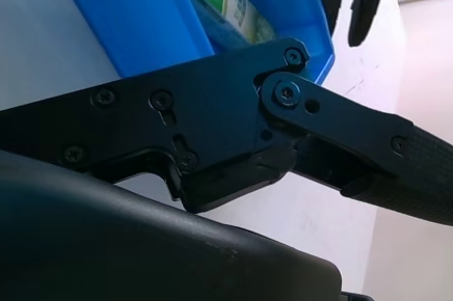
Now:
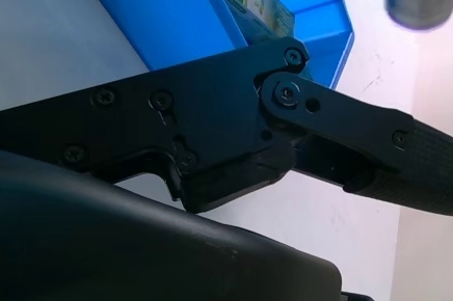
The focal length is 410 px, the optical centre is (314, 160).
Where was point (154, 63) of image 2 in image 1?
[126, 71]
